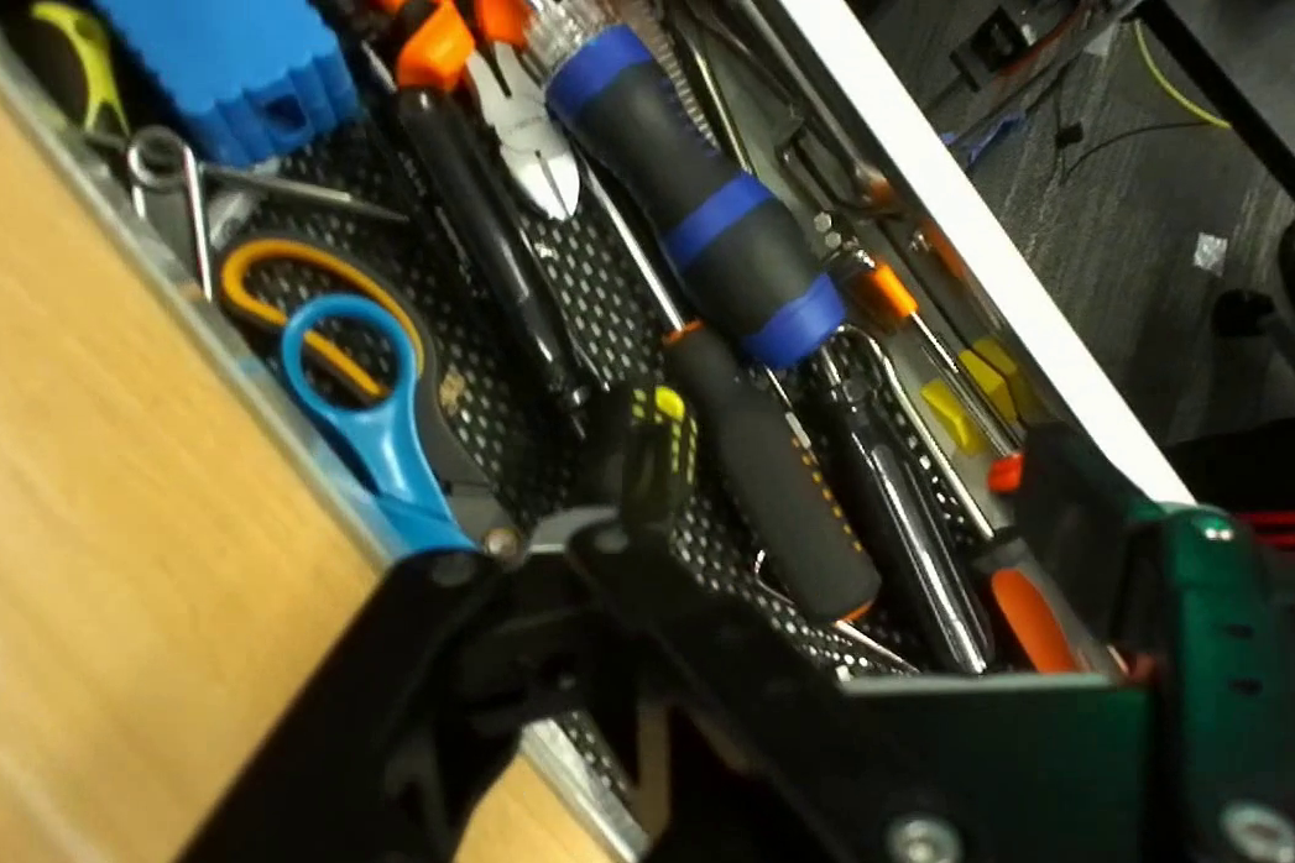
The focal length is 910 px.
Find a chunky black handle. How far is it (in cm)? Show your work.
Pixel: (704, 199)
Edge pixels: (570, 53), (817, 349)
Size in pixels = sqrt((817 - 570)^2 + (349 - 53)^2) = 386 px
Real size: about 14.2 cm
Depth = focal length * real size / size in pixels = 910 * 14.2 / 386 = 33.5 cm
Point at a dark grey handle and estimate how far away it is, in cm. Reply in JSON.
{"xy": [783, 488], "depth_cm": 36.4}
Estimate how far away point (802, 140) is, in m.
0.359
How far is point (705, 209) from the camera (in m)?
0.342
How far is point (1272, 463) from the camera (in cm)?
82.5
